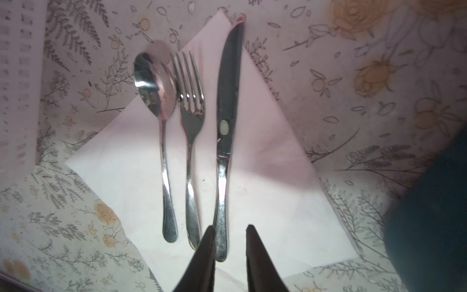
(1) A cursor meant for the spoon at (154,83) was placed on the knife at (229,69) by mistake. Which direction, as seen in this photo, corrects it: right or left?
Solution: Left.
(2) Starting at the spoon at (154,83) in the picture, which direction, left or right, leads horizontally to the knife at (229,69)?
Solution: Right.
(3) If the photo were flipped upside down, which of the knife at (229,69) or the fork at (192,117) would end up nearer the bottom edge?
Solution: The knife.
